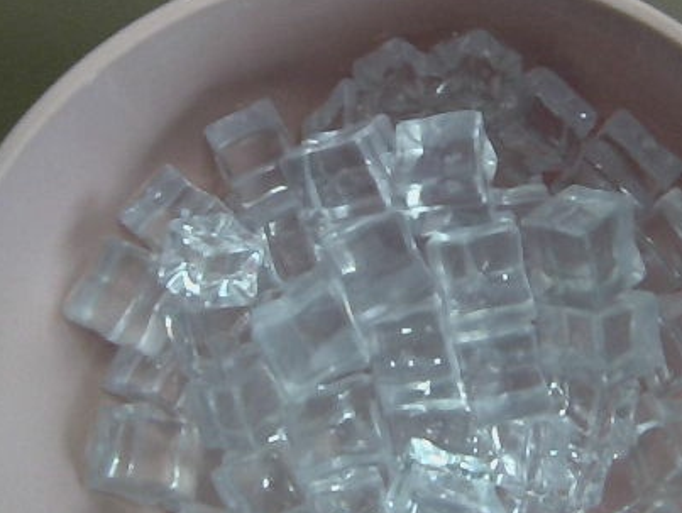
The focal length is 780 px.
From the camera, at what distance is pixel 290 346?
0.653ft

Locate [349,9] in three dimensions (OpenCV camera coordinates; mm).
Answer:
(2, -54, 167)

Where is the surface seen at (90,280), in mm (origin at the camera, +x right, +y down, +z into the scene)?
(-65, 6, 211)

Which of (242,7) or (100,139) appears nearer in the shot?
(242,7)

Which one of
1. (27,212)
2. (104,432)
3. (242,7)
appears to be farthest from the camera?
(104,432)

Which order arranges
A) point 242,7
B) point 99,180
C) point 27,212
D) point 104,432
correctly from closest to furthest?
point 242,7, point 27,212, point 99,180, point 104,432

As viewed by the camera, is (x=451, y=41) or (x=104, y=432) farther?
(x=104, y=432)

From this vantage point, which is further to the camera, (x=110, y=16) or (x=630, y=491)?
(x=110, y=16)

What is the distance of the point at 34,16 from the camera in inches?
9.50

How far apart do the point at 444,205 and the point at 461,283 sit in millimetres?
20

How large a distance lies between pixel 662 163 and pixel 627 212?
19mm

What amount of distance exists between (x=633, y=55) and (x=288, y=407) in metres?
0.119

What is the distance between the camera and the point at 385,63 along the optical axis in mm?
199

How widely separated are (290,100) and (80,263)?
2.72 inches

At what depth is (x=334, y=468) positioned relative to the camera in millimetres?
206

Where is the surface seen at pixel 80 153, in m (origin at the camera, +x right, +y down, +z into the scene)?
(-0.057, -0.023, 0.174)

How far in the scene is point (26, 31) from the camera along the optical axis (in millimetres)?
243

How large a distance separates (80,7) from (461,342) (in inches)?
6.02

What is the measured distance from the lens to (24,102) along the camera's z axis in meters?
0.248

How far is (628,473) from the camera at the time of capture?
0.688 ft

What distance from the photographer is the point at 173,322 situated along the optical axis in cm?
20.7

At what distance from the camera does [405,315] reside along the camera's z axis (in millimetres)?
195
